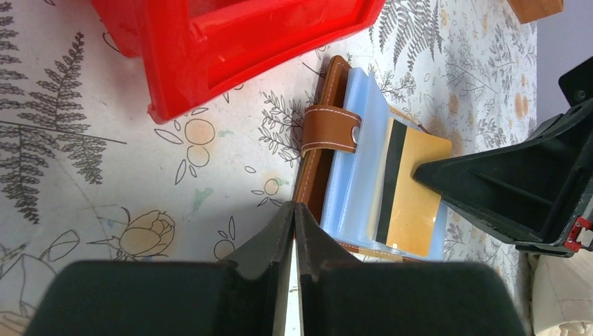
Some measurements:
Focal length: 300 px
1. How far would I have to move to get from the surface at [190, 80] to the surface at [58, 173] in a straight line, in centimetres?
5.4 cm or so.
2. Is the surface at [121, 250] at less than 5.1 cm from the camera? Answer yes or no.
no
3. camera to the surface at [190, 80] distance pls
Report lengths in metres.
The surface at [190, 80] sits about 0.080 m away.
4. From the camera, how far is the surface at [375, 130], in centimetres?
Approximately 17.9 cm.
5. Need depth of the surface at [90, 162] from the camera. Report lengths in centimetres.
The surface at [90, 162] sits about 9.8 cm away.
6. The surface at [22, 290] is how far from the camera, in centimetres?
I'd say 8.7 cm.
